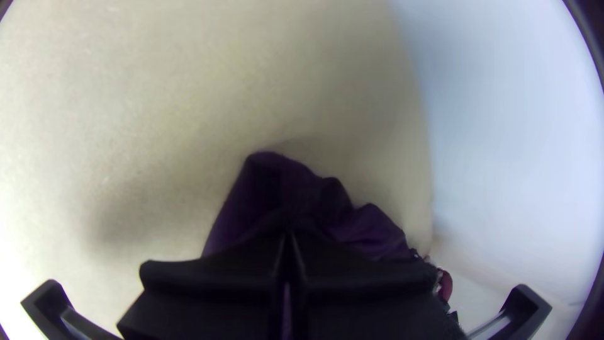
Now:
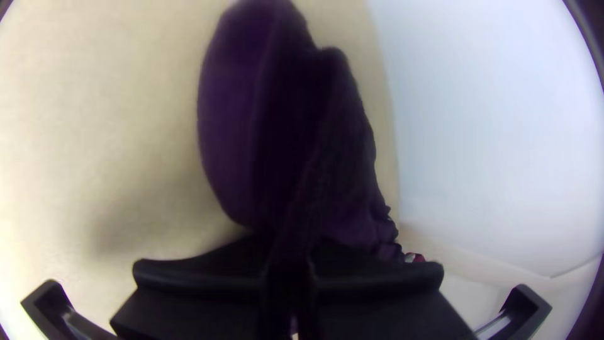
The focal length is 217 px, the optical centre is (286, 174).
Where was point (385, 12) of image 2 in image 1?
[430, 44]
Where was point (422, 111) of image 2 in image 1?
[463, 146]
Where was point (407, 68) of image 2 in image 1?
[450, 104]
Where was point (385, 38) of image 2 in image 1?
[428, 72]
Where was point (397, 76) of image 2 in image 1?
[439, 111]
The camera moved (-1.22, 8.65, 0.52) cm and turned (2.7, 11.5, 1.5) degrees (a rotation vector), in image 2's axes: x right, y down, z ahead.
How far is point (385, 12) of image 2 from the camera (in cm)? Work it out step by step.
Same point in image 1: (430, 44)
Lens distortion: too large to triangulate
Depth by eye ≈ 24.7 cm
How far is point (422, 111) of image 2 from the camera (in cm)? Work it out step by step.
Same point in image 1: (463, 146)
Lens distortion: too large to triangulate
Depth by eye ≈ 38.0 cm
